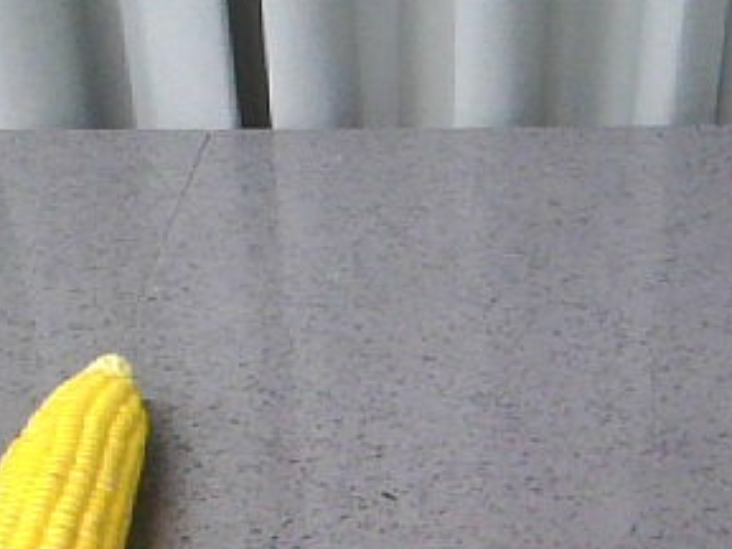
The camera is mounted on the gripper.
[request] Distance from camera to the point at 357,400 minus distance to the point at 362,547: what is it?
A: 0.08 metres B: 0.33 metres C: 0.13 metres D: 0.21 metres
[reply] A
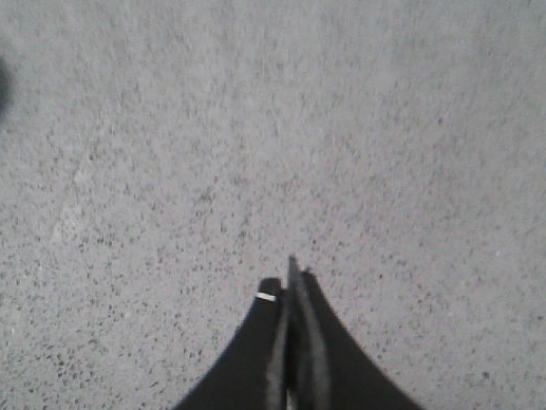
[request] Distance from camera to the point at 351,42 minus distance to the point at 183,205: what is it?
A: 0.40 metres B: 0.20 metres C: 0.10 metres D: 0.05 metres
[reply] C
